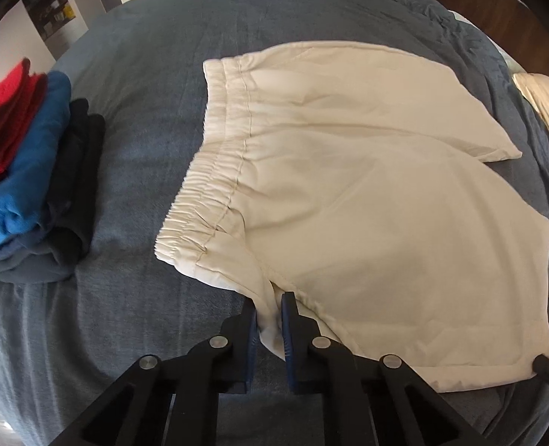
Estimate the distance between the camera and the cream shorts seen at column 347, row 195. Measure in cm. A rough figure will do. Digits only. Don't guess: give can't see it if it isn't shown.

15

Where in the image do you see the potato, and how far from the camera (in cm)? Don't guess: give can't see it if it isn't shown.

can't see it

